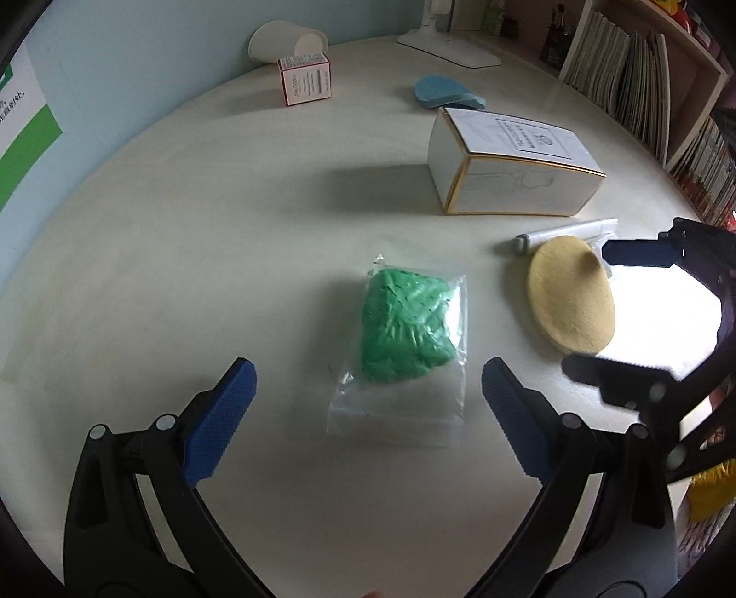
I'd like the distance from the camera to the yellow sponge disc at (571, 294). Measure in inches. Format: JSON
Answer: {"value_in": 5.2}
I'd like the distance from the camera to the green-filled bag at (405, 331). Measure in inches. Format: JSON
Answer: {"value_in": 4.7}
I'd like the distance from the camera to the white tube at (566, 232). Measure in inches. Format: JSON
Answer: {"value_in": 6.1}
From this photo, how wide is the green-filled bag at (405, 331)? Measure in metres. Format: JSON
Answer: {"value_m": 0.039}
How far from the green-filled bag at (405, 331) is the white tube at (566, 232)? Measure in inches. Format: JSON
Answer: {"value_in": 5.3}
